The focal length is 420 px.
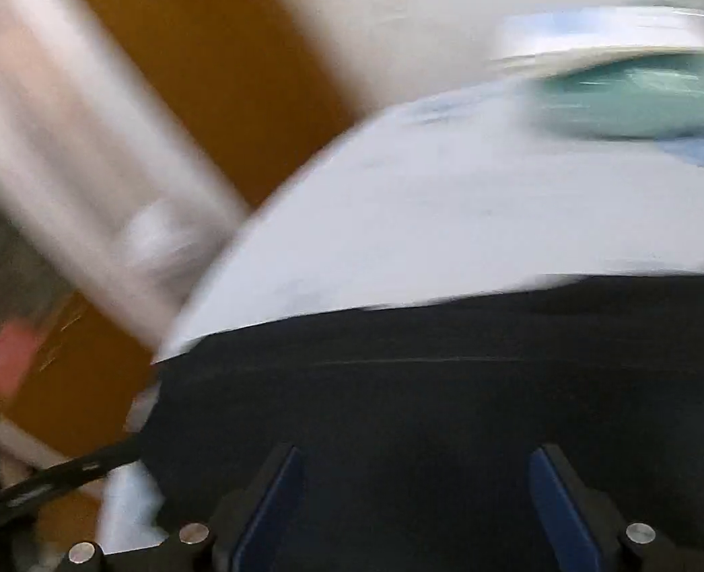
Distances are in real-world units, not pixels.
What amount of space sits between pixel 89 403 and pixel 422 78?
1369mm

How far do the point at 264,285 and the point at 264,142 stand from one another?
0.519 meters

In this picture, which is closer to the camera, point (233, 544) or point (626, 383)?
point (233, 544)

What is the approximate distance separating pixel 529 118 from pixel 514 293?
22.3 cm

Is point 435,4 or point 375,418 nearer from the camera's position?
point 375,418

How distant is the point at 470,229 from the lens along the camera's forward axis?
0.962ft

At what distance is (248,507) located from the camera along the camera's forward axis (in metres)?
0.084

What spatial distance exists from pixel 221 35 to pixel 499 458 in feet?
2.671

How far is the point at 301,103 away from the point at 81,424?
1220mm

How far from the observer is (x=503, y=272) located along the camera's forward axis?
249 mm

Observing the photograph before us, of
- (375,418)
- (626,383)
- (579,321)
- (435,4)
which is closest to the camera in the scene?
(626,383)

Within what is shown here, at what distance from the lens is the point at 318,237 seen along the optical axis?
0.409 m

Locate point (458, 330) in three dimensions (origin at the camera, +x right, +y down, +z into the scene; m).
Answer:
(0.062, 0.026, 0.237)

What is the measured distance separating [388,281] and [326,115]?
24.05 inches

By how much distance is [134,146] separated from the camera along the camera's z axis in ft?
3.729

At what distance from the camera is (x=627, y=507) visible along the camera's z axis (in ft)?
0.408

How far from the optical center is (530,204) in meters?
0.276

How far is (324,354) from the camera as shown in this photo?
0.286 meters

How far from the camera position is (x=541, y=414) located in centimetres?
17.8

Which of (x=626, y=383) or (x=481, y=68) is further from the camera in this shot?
(x=481, y=68)

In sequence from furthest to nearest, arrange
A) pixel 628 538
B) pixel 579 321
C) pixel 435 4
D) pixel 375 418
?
pixel 435 4 > pixel 375 418 > pixel 579 321 > pixel 628 538

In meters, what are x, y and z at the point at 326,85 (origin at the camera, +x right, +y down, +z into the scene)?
(-0.065, -0.412, 0.777)

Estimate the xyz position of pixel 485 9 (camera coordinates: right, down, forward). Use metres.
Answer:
(0.195, -0.466, 0.546)
